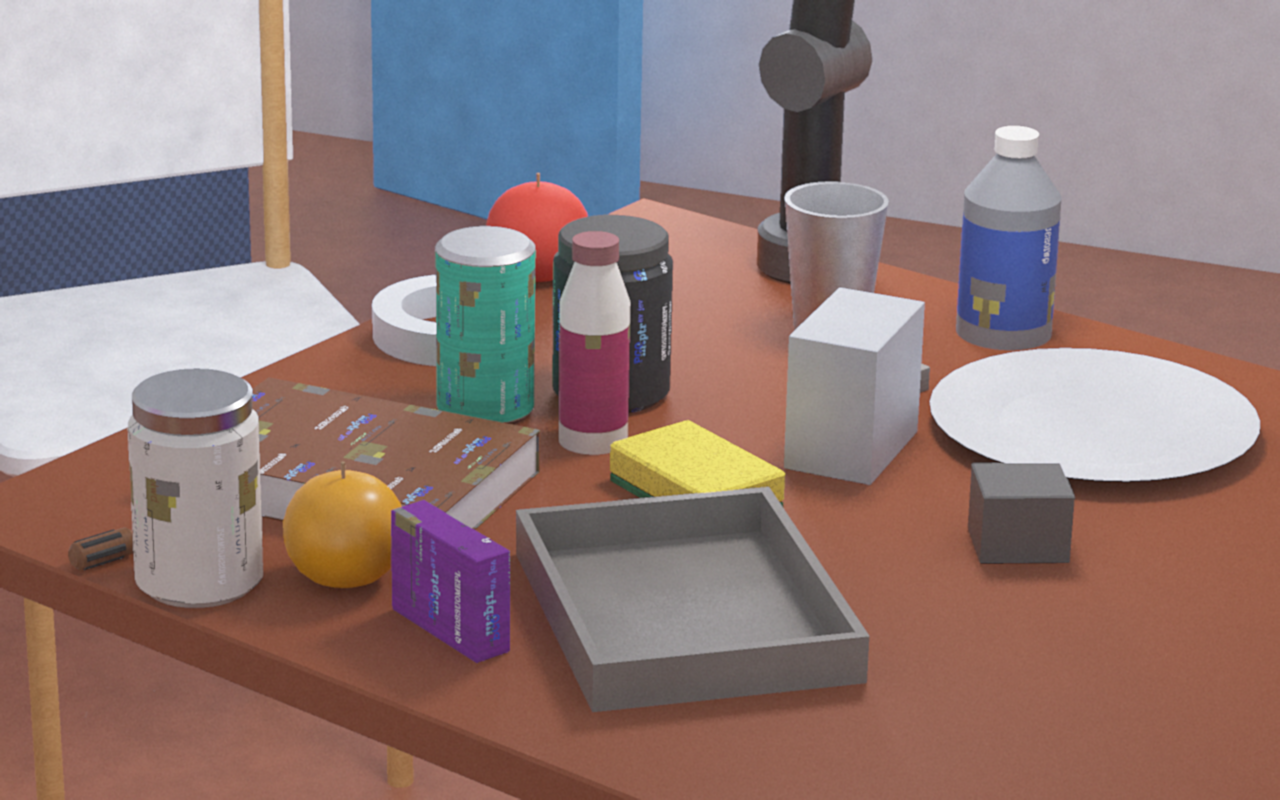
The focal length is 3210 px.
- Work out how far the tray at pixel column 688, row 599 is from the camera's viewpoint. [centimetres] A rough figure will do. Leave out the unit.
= 192
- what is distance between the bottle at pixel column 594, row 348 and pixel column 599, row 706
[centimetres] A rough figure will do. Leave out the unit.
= 35
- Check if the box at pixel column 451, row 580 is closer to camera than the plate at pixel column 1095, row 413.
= Yes.
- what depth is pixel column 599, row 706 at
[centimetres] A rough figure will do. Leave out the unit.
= 179
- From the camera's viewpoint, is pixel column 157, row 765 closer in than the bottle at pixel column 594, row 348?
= No.
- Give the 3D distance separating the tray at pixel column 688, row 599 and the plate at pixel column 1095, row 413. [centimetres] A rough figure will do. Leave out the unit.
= 40
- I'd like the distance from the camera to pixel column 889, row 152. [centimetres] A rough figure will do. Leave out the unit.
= 507
